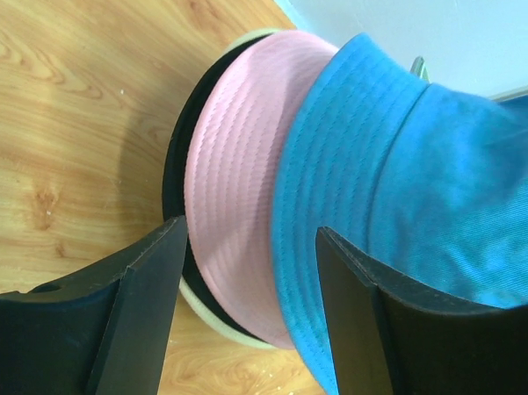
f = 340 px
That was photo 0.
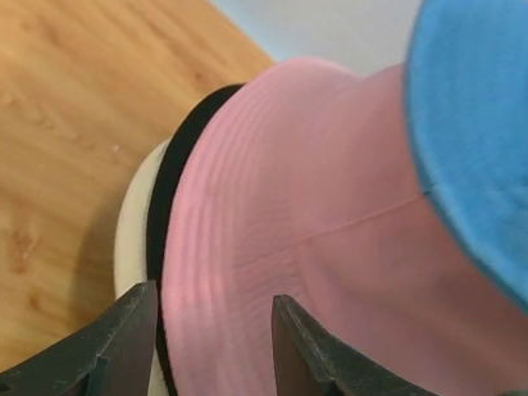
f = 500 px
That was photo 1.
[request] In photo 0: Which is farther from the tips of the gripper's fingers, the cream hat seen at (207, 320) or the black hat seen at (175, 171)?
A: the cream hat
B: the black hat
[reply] A: the cream hat
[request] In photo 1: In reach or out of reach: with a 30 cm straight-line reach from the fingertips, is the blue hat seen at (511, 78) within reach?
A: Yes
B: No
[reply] A: Yes
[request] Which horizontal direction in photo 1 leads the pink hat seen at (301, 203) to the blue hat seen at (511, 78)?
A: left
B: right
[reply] B: right
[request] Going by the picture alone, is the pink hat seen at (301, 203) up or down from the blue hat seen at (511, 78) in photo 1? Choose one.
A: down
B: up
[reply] A: down
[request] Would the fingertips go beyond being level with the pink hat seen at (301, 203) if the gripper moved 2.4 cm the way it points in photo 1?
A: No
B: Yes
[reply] A: No
